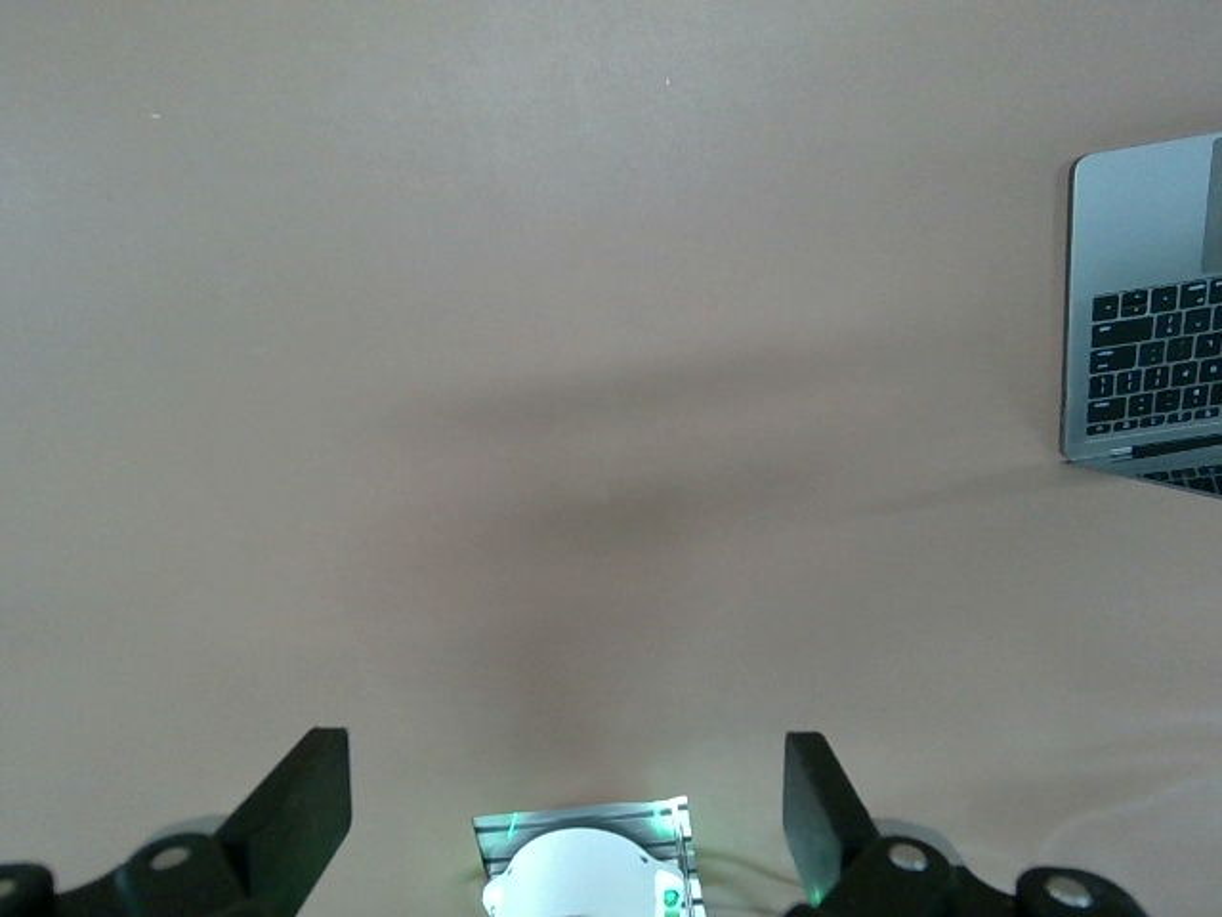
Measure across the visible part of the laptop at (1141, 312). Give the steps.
True size ≈ 23.0 cm
Opposite edges: (1141, 146), (1141, 478)
Size in the image = 478 − 146 = 332 px
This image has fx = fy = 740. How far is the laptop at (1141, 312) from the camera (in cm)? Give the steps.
Depth = focal length × true size ÷ size in the image = 740 × 23.0 ÷ 332 = 51.3 cm
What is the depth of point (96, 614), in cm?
59.5
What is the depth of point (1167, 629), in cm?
58.5
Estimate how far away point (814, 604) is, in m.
0.582
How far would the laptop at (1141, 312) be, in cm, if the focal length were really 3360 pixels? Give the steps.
Depth = focal length × true size ÷ size in the image = 3360 × 23.0 ÷ 332 = 232.8 cm
